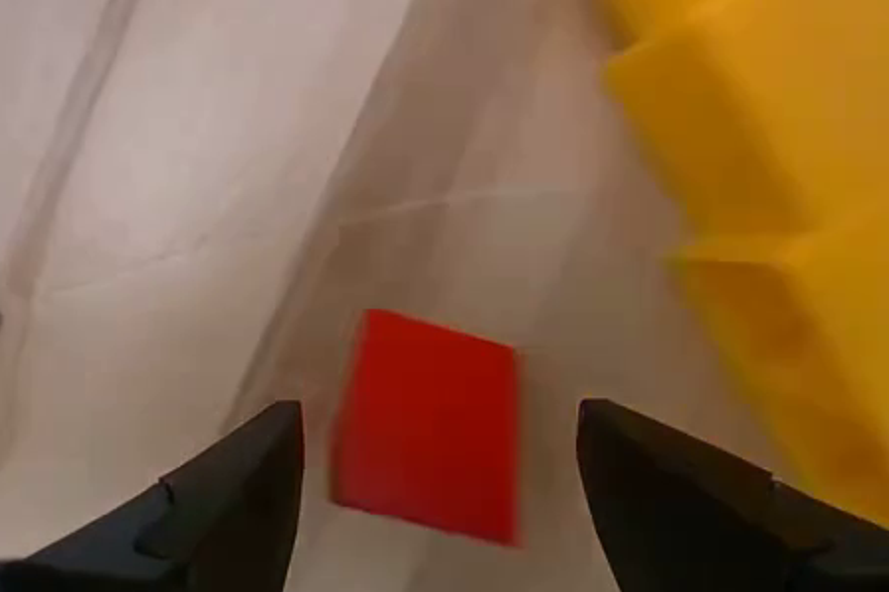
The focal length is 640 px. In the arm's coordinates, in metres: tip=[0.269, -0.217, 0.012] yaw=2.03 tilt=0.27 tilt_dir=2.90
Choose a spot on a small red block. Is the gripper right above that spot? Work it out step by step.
Small red block: at (428, 428)
Where the gripper would land: (435, 435)
Gap right in the picture ≈ 0.000 m
Gap up in the picture ≈ 0.001 m
Picture right, in the arm's axes = (cos(yaw), sin(yaw)) = (cos(2.03), sin(2.03)) = (-0.443, 0.896)
Picture up, in the arm's axes = (-sin(yaw), cos(yaw)) = (-0.896, -0.443)
Move = gap right * picture right + gap up * picture up = 0.000 * (-0.443, 0.896) + 0.001 * (-0.896, -0.443) = (-0.001, 0.000) m
Goal = tip + move = (0.269, -0.217) + (-0.001, 0.000) = (0.268, -0.217) m
Length of the move = sqrt((-0.001)^2 + 0.000^2) = 0.001 m
Lined up (within 0.02 m)? 0.001 < 0.02, so yes
